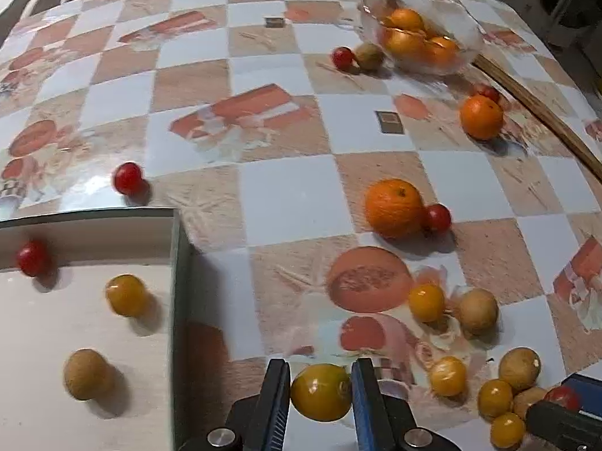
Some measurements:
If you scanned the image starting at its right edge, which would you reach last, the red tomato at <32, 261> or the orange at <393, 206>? the red tomato
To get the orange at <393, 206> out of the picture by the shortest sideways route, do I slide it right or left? right
